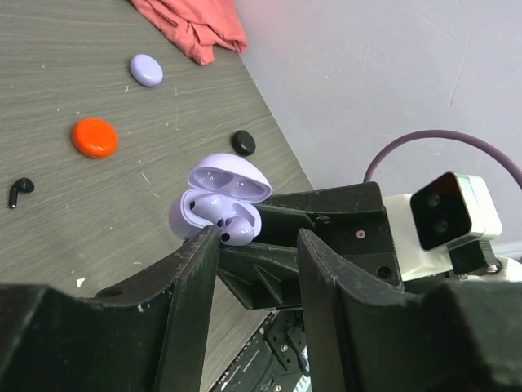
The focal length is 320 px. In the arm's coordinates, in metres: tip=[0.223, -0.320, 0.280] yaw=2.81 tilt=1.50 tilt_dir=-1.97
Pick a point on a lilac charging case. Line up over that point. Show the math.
Lilac charging case: pixel (227, 175)
Spot straight below the gripper: (232, 244)
Offset right in the picture ≈ -0.017 m
Offset up in the picture ≈ 0.027 m
Picture right, in the arm's axes = (cos(yaw), sin(yaw)) = (cos(2.81), sin(2.81)) = (-0.946, 0.326)
Picture up, in the arm's axes = (-sin(yaw), cos(yaw)) = (-0.326, -0.946)
Move = offset right × picture right + offset up × picture up = -0.017 × (-0.946, 0.326) + 0.027 × (-0.326, -0.946) = (0.007, -0.031) m
Target = tip + move = (0.223, -0.320) + (0.007, -0.031) = (0.230, -0.351) m
Length of the move = √(0.007² + (-0.031)²) = 0.032 m
Lined up already (within 0.02 m)? 0.032 ≥ 0.02, so no
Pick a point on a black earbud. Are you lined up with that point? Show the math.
Black earbud: pixel (24, 185)
Spot straight below the gripper: (232, 244)
Offset right in the picture ≈ -0.082 m
Offset up in the picture ≈ 0.112 m
Picture right, in the arm's axes = (cos(yaw), sin(yaw)) = (cos(2.81), sin(2.81)) = (-0.946, 0.326)
Picture up, in the arm's axes = (-sin(yaw), cos(yaw)) = (-0.326, -0.946)
Move = offset right × picture right + offset up × picture up = -0.082 × (-0.946, 0.326) + 0.112 × (-0.326, -0.946) = (0.041, -0.133) m
Target = tip + move = (0.223, -0.320) + (0.041, -0.133) = (0.264, -0.453) m
Length of the move = √(0.041² + (-0.133)²) = 0.139 m
Lined up (within 0.02 m)? 0.139 ≥ 0.02, so no
